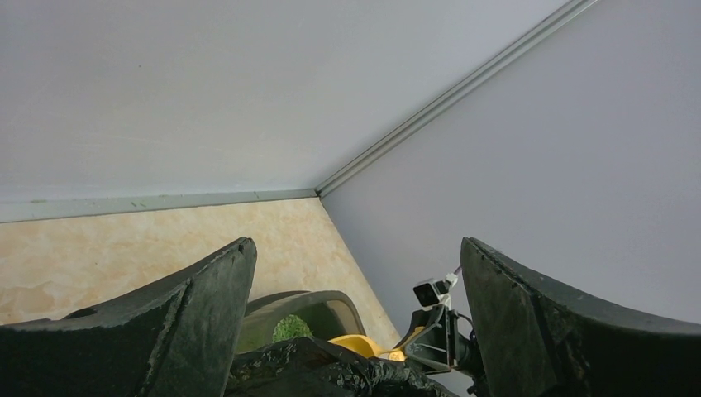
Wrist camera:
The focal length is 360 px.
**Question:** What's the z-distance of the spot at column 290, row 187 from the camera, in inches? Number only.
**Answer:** 33.7

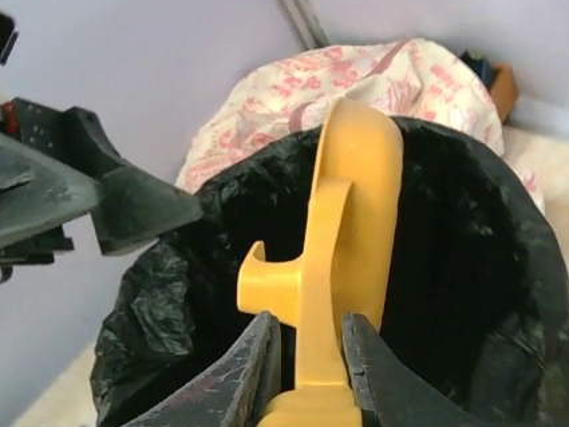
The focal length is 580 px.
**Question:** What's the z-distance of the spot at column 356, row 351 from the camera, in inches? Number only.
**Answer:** 4.4

